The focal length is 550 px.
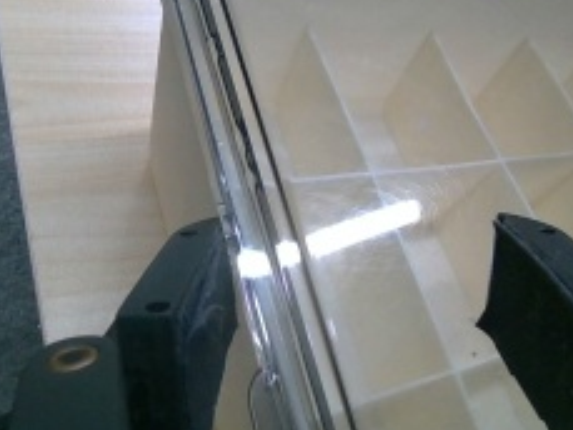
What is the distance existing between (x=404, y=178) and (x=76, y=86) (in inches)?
5.04

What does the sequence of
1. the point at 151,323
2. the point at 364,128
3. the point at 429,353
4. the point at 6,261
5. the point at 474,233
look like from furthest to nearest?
the point at 6,261 → the point at 364,128 → the point at 474,233 → the point at 429,353 → the point at 151,323

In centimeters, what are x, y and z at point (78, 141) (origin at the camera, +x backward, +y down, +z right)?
(-19.9, -2.7, -7.4)

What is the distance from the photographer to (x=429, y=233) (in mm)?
226

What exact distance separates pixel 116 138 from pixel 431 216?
0.13 metres

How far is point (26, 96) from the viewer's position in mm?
201

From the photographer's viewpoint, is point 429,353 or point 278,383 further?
point 429,353

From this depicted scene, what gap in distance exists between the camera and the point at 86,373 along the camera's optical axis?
0.06 meters

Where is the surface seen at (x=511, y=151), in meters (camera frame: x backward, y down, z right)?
(-0.257, -0.031, 0.109)

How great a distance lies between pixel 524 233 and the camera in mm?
90

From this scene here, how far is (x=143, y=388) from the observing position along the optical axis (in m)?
0.07

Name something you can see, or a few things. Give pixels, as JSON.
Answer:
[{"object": "transparent lid", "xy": [481, 73]}]

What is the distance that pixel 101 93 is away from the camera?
21.2cm

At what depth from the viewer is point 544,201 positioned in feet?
0.80

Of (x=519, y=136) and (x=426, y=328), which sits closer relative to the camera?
(x=426, y=328)

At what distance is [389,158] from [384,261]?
84mm

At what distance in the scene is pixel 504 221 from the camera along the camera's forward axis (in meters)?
0.09

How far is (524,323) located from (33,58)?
0.20 m
